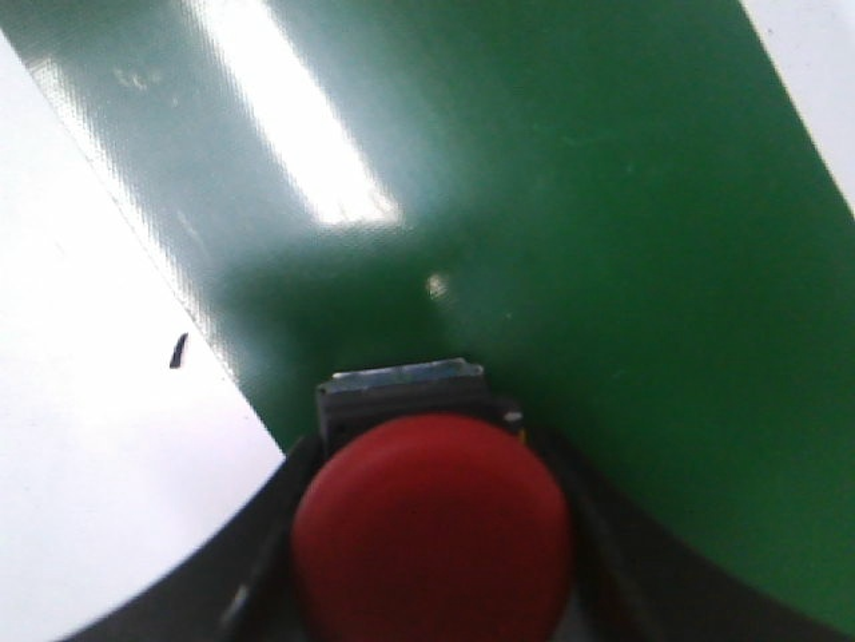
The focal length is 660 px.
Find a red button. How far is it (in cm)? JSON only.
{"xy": [432, 535], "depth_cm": 8.3}
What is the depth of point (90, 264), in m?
0.22
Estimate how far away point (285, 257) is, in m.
0.15
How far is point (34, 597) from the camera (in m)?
0.23
